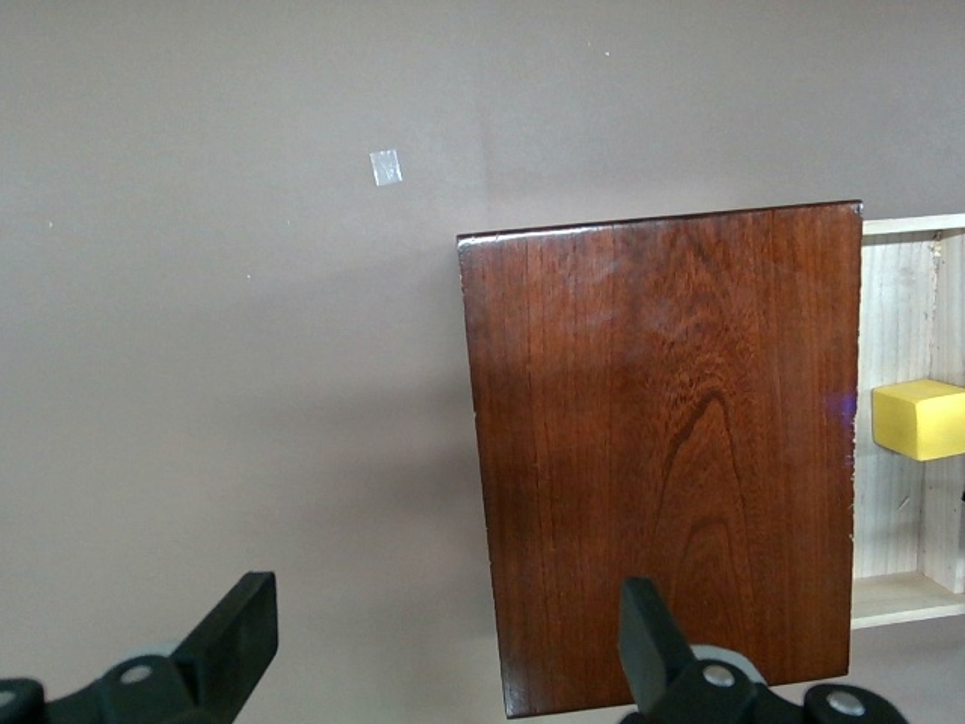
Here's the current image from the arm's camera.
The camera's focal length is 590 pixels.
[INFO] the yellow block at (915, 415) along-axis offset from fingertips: 28 centimetres
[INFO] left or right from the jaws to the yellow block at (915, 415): right
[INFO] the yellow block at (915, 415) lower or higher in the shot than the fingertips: higher
